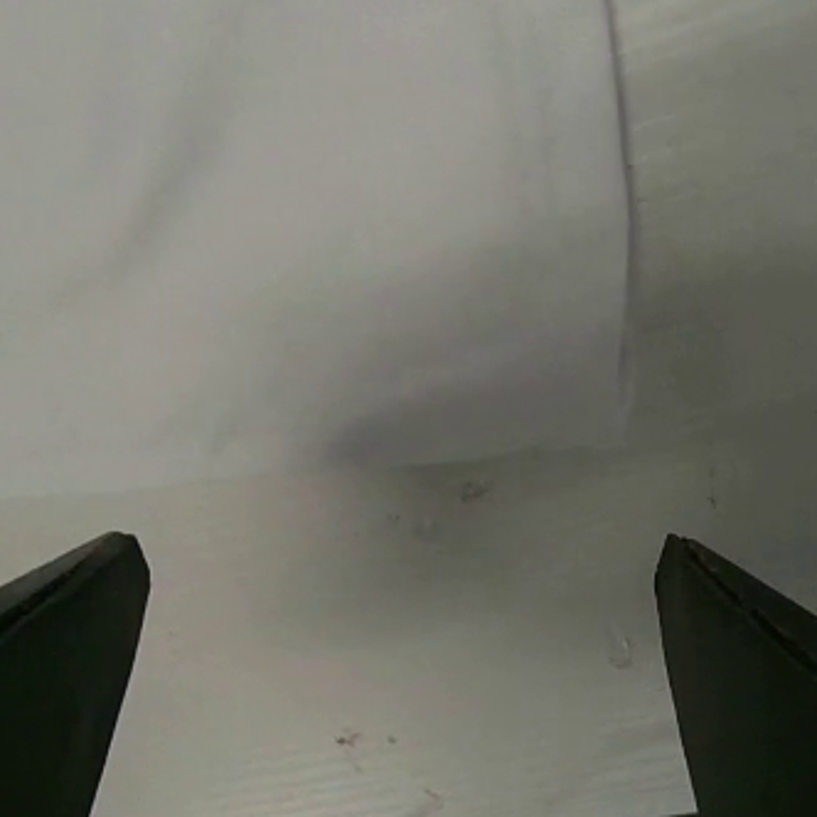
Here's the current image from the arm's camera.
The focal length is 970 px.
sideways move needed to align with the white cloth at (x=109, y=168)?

left 0.058 metres

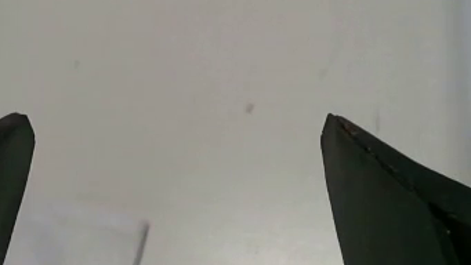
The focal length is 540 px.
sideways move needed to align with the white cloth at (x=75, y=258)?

left 0.101 metres

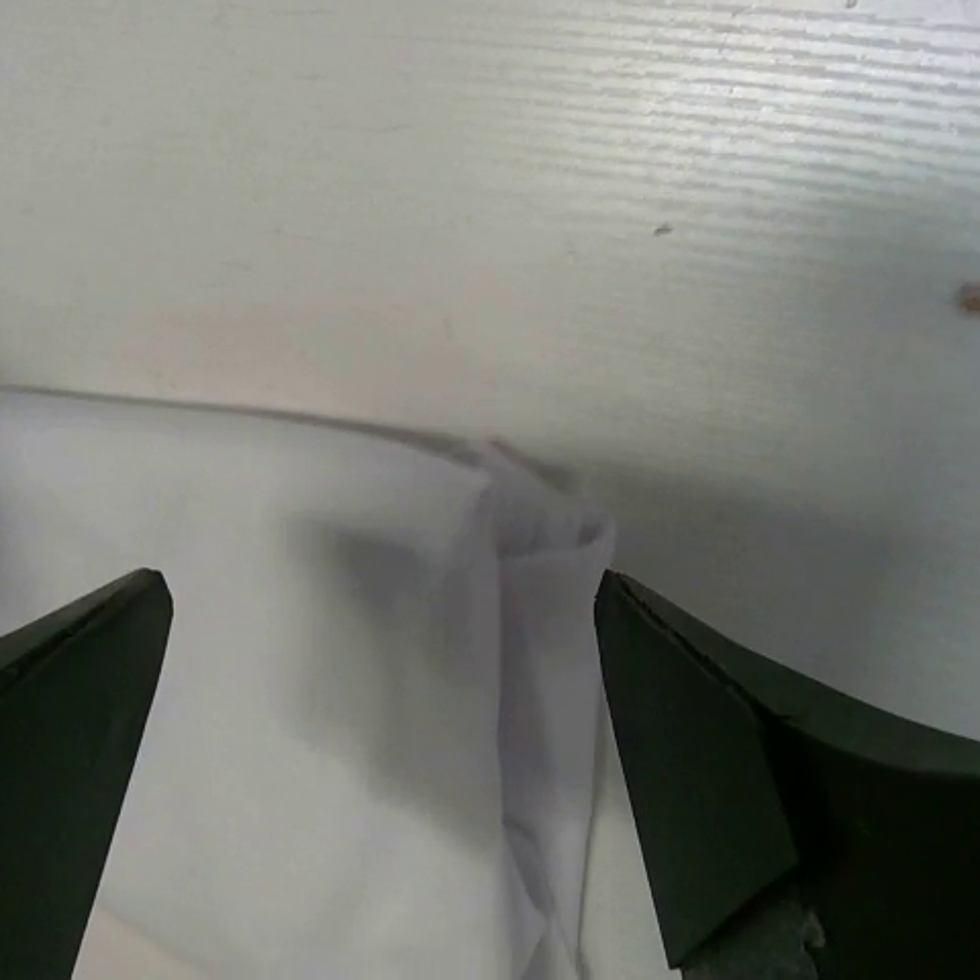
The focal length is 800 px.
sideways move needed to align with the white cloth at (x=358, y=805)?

left 0.011 metres

